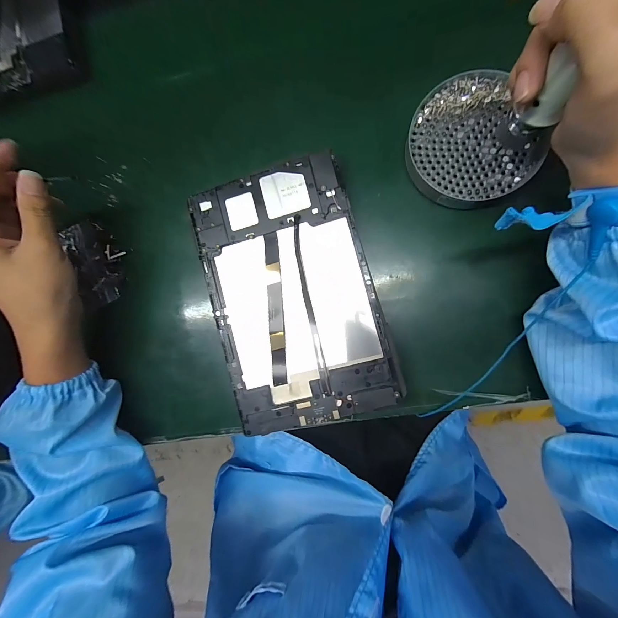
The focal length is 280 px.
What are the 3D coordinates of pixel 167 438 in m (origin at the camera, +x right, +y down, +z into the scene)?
(-0.156, 0.143, 0.309)

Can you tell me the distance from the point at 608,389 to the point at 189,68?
50.5cm

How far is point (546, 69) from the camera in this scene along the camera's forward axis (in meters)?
0.157

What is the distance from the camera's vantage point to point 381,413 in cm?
27.8

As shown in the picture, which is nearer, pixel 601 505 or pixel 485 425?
pixel 601 505

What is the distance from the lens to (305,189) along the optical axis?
0.862 ft

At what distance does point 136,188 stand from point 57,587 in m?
0.369

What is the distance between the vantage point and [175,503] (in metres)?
1.069

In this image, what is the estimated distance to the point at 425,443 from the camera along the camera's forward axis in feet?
1.252

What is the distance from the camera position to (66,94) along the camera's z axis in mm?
323

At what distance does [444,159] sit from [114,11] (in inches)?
17.88

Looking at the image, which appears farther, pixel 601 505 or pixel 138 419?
pixel 138 419

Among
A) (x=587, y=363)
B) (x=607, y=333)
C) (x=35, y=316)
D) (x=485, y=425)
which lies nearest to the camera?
(x=607, y=333)

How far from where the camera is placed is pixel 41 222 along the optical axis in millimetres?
229

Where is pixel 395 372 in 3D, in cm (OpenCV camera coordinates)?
(7.9, 5.8, 25.5)

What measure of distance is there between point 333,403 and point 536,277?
0.694ft

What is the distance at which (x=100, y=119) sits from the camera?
1.029 feet

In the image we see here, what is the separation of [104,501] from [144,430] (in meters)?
0.071

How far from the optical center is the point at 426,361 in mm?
281

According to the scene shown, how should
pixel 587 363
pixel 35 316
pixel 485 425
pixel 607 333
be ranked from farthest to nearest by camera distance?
pixel 485 425 → pixel 35 316 → pixel 587 363 → pixel 607 333

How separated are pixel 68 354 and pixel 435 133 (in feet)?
1.306

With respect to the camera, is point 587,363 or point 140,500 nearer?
point 587,363

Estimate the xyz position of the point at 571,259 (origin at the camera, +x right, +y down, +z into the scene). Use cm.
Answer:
(19.7, -3.7, 21.0)
